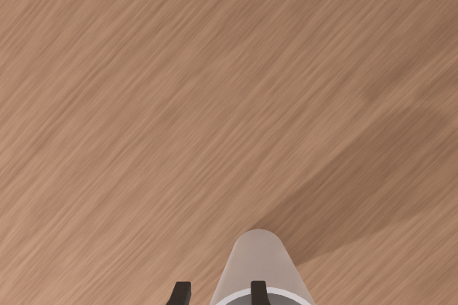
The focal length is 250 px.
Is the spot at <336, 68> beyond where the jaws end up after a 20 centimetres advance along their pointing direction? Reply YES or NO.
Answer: NO
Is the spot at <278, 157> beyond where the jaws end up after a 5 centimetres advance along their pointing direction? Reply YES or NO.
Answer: YES
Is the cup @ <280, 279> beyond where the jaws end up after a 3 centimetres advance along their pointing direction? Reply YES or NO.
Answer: NO
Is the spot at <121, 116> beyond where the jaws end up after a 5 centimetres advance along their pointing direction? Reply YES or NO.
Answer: YES
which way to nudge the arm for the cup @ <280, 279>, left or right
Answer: Right
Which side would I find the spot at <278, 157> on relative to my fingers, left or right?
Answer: Right
